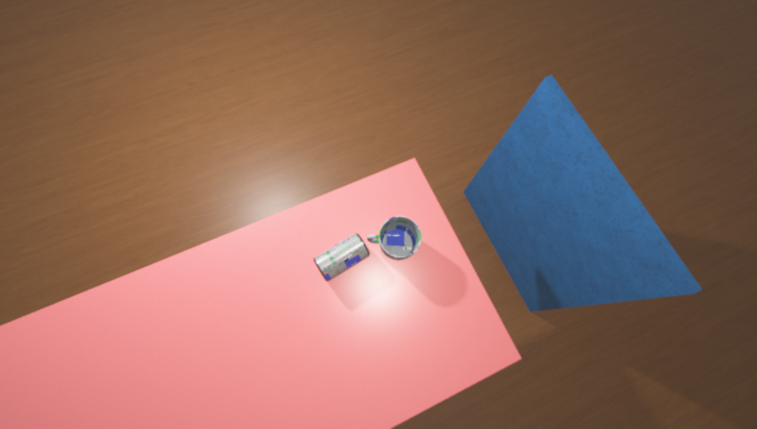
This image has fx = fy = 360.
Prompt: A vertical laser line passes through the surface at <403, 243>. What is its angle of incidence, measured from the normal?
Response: 0°.

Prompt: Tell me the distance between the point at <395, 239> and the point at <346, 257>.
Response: 143 mm.

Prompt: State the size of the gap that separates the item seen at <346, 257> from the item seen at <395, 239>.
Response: 11 mm.

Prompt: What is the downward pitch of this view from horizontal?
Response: 72°.

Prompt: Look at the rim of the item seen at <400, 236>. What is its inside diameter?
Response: 94 mm.

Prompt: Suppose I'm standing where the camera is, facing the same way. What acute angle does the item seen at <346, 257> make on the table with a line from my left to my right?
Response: 32°.

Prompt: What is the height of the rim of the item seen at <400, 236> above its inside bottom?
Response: 78 mm.

